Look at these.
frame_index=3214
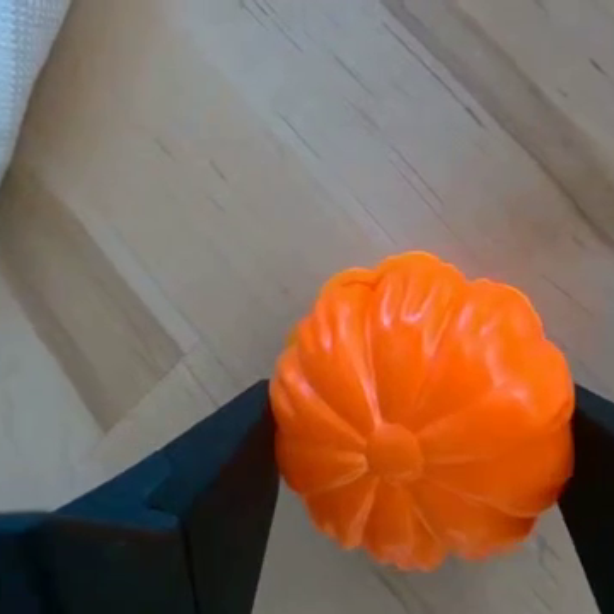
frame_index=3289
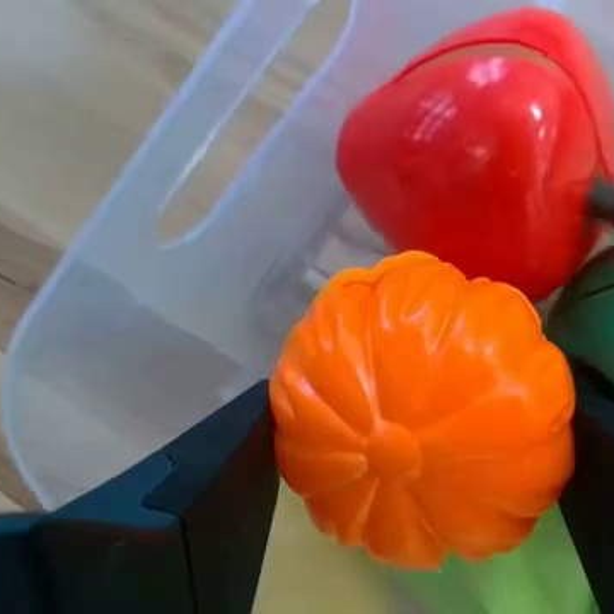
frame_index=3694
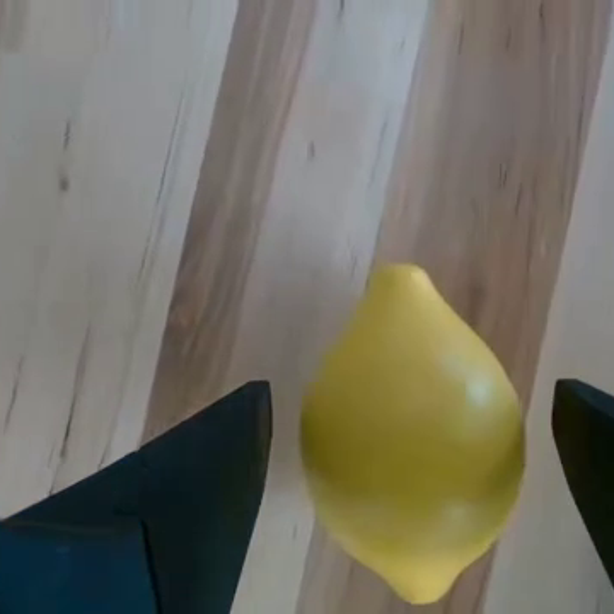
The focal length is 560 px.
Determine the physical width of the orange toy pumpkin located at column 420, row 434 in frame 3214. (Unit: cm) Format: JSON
{"value_cm": 4.8}
